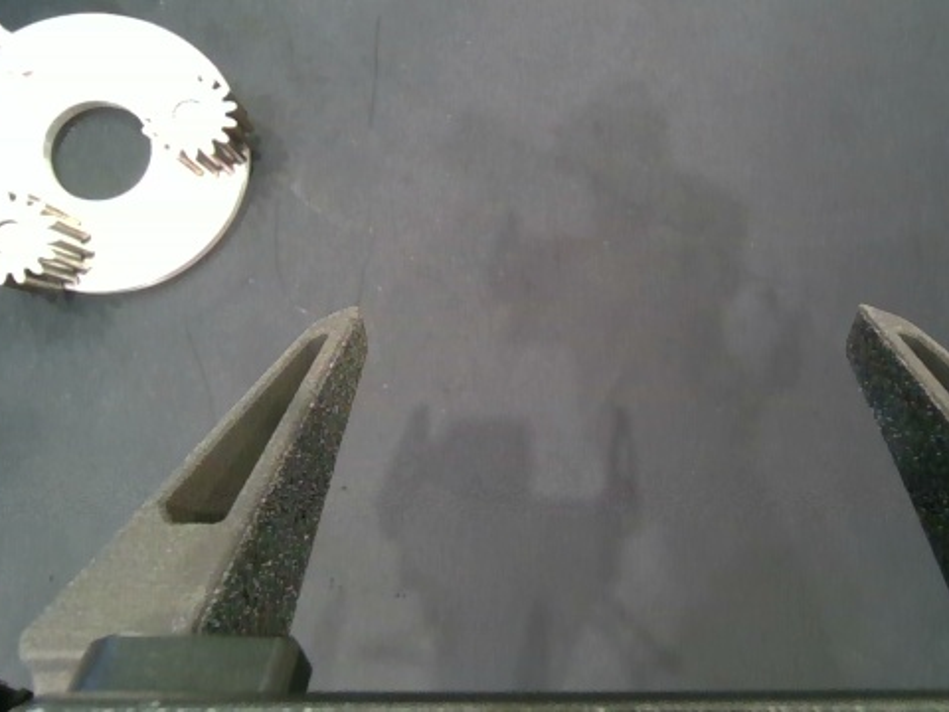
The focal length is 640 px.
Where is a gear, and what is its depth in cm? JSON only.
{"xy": [22, 246], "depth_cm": 28.1}
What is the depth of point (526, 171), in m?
0.34
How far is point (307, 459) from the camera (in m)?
0.10
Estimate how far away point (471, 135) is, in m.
0.34
